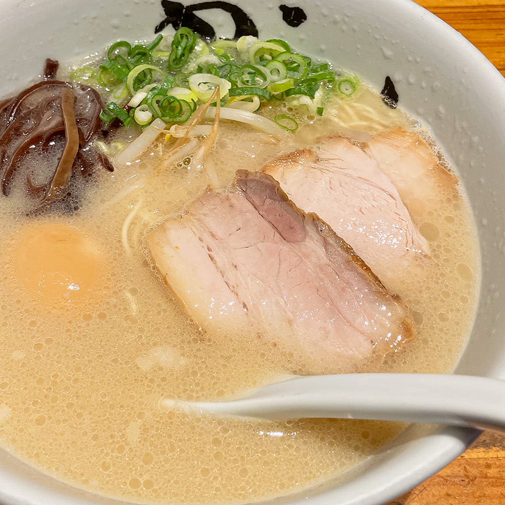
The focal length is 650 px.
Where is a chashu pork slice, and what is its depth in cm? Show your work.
Pixel: (277, 277)
Edges: (168, 219), (401, 343)
Size in the image = √((401 - 168)² + (343 - 219)²) = 264 px
True size ≈ 7.4 cm
Depth = focal length · true size / size in the image = 650 · 7.4 / 264 = 18.2 cm
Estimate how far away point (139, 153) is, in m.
0.214
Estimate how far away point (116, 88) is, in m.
0.227
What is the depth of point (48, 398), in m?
0.169
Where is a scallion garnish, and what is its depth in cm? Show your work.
Pixel: (210, 73)
Edges: (73, 78), (356, 78)
Size in the image = 356 - 73 = 283 px
True size ≈ 9.7 cm
Depth = focal length · true size / size in the image = 650 · 9.7 / 283 = 22.3 cm
